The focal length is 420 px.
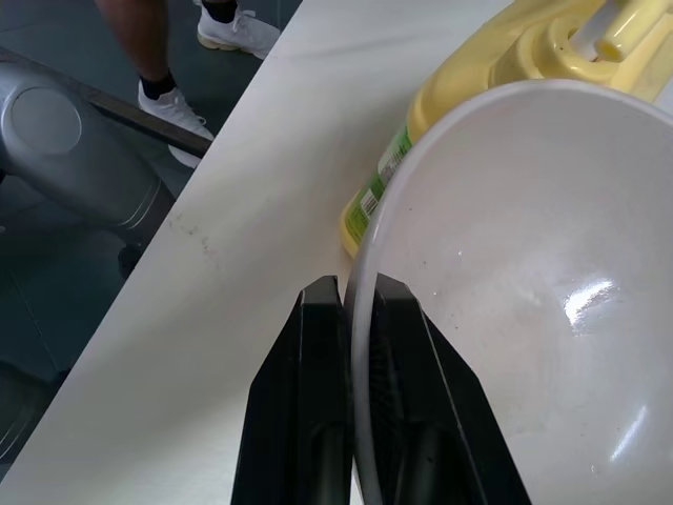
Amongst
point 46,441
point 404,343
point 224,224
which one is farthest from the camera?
point 224,224

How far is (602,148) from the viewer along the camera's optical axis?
0.120m

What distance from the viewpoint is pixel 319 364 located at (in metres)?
0.065

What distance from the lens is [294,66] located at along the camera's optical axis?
0.366 m

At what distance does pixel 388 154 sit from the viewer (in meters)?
0.208

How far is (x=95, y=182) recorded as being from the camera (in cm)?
38.4

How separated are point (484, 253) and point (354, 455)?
0.287 ft

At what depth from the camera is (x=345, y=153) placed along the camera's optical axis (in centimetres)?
34.6

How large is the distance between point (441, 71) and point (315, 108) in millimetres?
197

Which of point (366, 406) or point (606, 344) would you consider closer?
point (366, 406)

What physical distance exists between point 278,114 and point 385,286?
11.65 inches

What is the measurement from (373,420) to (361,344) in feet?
0.041

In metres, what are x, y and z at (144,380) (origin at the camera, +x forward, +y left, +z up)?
(0.258, 0.116, -0.080)

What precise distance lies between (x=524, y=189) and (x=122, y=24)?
99.6 centimetres

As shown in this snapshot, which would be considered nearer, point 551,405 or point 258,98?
point 551,405

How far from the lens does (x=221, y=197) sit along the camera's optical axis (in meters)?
0.307

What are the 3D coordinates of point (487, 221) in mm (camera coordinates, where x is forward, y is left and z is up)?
(132, -50, 10)

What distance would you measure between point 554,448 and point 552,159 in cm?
9.2

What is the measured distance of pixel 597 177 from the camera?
12.7 cm

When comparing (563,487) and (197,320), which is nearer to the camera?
(563,487)

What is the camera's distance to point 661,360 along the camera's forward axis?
0.136 meters

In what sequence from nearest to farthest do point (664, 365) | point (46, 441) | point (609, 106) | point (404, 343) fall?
1. point (404, 343)
2. point (609, 106)
3. point (664, 365)
4. point (46, 441)

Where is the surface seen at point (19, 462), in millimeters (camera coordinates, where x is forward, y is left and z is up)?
(218, 165, -112)
